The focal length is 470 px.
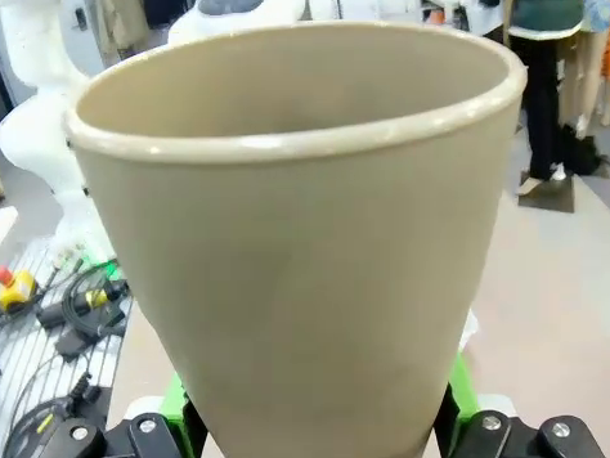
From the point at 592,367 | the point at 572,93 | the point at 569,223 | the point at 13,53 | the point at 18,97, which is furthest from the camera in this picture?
the point at 18,97

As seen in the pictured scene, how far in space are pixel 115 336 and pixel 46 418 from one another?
0.703 feet

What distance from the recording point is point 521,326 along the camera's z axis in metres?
0.49

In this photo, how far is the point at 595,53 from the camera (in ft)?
5.70

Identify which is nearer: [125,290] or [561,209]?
[125,290]

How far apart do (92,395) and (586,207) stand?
2.02 metres

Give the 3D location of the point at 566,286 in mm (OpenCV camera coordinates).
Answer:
(327, 74, 520)

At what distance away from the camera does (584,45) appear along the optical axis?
5.744ft

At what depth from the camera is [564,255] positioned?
1.65 meters

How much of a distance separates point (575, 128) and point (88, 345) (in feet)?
7.49

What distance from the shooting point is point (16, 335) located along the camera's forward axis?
2.716 ft

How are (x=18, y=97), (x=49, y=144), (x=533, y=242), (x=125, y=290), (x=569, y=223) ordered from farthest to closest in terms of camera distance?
(x=18, y=97)
(x=569, y=223)
(x=125, y=290)
(x=49, y=144)
(x=533, y=242)

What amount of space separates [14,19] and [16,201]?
2.77 metres

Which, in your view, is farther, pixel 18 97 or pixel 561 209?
pixel 18 97

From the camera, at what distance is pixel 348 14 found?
368.9cm

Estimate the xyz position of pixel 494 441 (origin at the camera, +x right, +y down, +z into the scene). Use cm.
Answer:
(4.1, 4.6, 8.8)

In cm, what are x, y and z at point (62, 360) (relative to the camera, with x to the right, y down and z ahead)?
(-44.4, 24.4, 75.6)

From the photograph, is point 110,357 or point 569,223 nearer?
point 110,357

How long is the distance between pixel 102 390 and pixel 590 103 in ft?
7.49

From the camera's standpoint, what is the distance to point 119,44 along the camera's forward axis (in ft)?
11.10

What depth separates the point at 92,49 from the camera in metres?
3.37

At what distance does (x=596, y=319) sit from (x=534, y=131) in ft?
5.49

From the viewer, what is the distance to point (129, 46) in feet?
11.87
